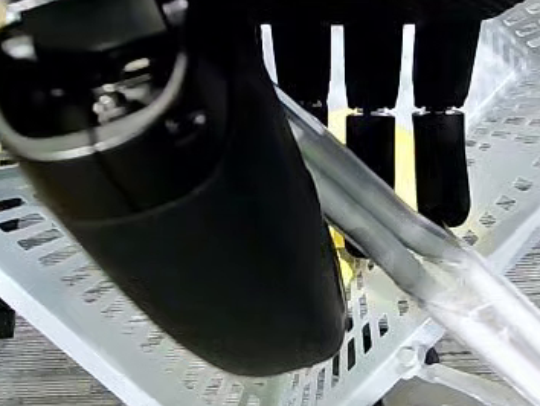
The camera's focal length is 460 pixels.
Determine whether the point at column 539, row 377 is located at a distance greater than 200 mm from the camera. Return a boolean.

false

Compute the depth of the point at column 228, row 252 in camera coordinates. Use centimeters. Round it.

about 8 cm

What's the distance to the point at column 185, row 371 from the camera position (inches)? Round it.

about 12 in

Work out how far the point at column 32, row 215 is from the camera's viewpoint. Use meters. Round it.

about 0.33 m

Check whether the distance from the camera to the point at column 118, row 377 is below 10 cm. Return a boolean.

false

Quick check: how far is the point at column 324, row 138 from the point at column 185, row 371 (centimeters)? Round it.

about 24 cm

